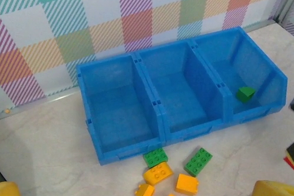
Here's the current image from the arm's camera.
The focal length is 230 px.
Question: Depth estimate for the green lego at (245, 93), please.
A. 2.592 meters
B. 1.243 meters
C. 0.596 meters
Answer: C

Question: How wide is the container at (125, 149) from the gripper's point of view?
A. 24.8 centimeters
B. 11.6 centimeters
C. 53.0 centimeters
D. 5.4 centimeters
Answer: A

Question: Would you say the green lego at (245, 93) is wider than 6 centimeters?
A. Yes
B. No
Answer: B

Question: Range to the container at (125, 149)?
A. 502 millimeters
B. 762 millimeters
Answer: A

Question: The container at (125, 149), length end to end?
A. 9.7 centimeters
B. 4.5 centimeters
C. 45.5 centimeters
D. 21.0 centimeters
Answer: C

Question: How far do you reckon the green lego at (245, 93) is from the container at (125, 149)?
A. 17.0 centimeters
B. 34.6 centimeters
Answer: B

